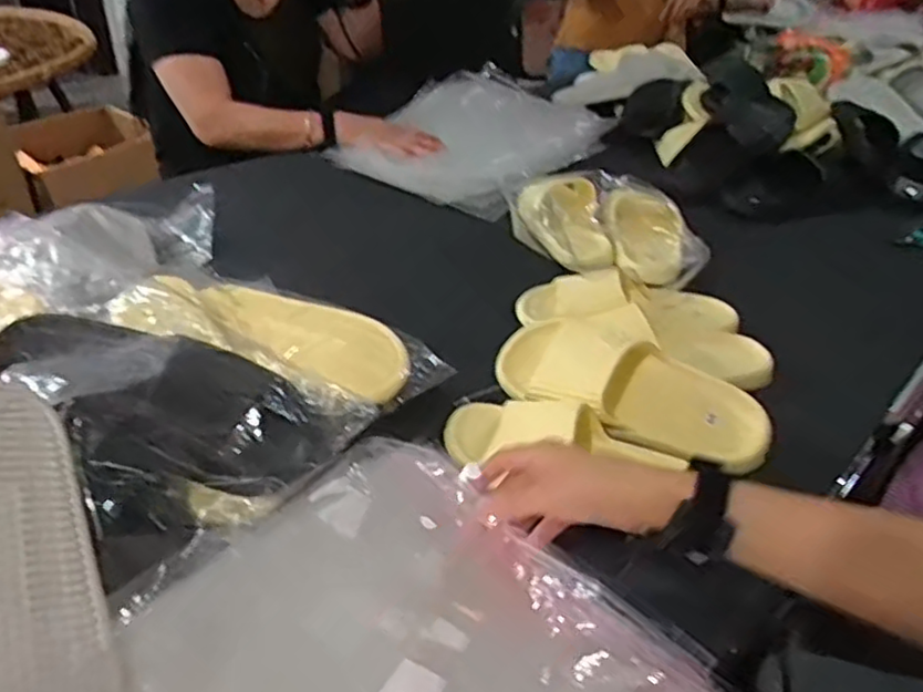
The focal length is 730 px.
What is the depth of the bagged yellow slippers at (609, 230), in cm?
103.0
